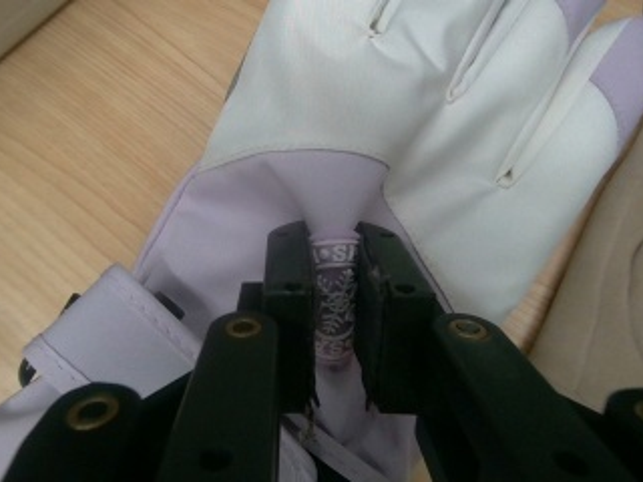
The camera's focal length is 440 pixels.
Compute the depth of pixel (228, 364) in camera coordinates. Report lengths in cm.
Around 6.3 centimetres.
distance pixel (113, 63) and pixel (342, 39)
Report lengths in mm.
Straight line: 177 millimetres.
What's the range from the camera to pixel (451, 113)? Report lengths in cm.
11.5 centimetres from the camera.
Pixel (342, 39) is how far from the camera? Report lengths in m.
0.101 metres from the camera.
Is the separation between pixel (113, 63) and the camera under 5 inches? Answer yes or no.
No.
